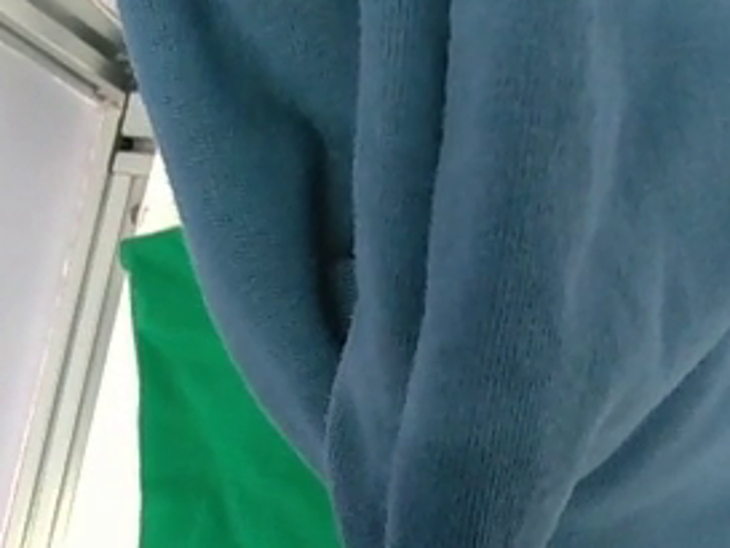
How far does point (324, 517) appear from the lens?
383 mm

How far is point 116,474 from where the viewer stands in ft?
1.538

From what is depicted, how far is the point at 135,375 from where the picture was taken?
0.477 metres

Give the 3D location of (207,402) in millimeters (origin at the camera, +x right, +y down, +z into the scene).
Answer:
(-63, 53, 421)

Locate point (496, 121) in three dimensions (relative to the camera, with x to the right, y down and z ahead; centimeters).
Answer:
(1.3, -1.4, 10.2)

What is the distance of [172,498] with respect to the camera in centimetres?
41.9

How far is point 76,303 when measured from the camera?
20.33 inches

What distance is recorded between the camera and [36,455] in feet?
1.656

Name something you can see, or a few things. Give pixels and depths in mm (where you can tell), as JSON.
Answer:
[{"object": "bunched blue t-shirt", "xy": [675, 244]}, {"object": "green t-shirt", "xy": [220, 511], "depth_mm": 407}]

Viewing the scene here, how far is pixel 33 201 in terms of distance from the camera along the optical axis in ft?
1.746

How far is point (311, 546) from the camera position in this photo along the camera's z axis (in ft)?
1.257
